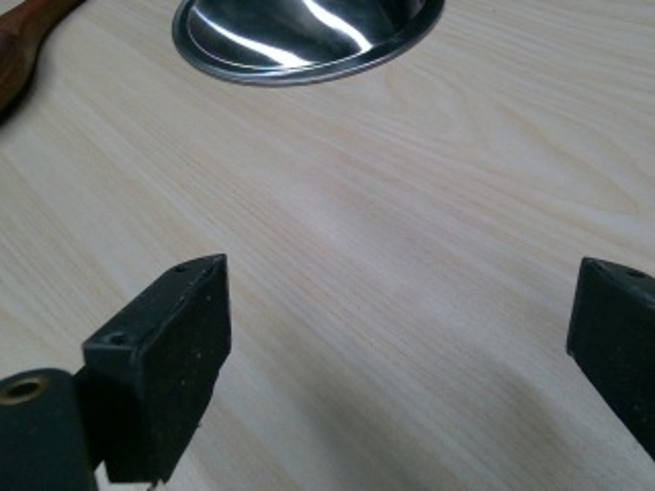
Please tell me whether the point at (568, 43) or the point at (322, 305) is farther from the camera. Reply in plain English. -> Between the point at (568, 43) and the point at (322, 305), the object deeper in the scene is the point at (568, 43).
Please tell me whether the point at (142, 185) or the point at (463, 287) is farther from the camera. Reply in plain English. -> Between the point at (142, 185) and the point at (463, 287), the object deeper in the scene is the point at (142, 185).
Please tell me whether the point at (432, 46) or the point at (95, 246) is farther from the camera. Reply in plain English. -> Between the point at (432, 46) and the point at (95, 246), the object deeper in the scene is the point at (432, 46).
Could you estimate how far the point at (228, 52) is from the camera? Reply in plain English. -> The point at (228, 52) sits 22cm from the camera.
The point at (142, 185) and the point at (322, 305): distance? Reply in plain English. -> Measured in 3D, the distance from the point at (142, 185) to the point at (322, 305) is 9cm.
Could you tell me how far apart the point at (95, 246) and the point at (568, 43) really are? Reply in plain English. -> As the crow flies, the point at (95, 246) to the point at (568, 43) is 22cm.
